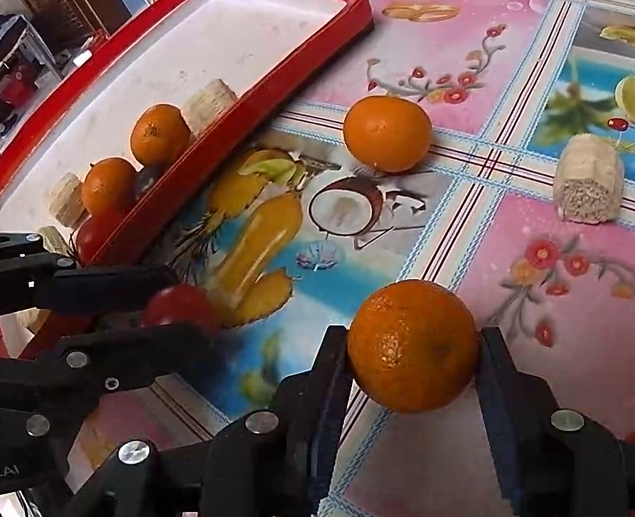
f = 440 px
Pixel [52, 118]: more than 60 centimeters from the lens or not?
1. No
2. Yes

1. No

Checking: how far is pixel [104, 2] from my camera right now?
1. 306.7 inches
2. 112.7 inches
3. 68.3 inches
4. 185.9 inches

2. 112.7 inches

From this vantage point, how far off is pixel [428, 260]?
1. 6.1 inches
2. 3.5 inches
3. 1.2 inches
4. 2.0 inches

1. 6.1 inches

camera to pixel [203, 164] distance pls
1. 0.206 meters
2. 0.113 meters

1. 0.206 meters

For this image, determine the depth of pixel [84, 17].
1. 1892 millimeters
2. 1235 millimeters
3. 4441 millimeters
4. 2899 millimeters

4. 2899 millimeters

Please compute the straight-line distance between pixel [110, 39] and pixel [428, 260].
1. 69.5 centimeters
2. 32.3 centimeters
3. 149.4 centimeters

2. 32.3 centimeters

